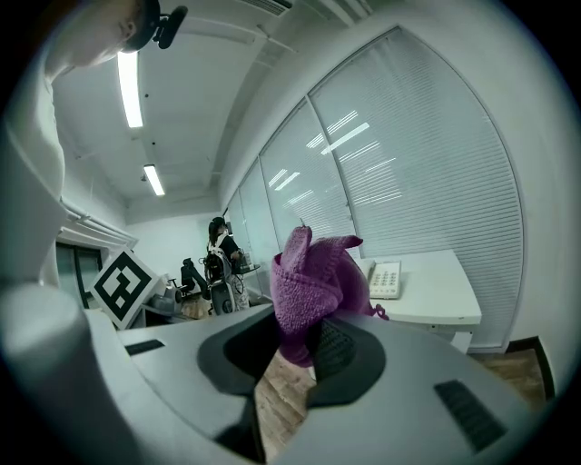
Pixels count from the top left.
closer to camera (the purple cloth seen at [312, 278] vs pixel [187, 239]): the purple cloth seen at [312, 278]
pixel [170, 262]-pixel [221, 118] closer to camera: pixel [221, 118]
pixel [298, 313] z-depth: 0.08 metres
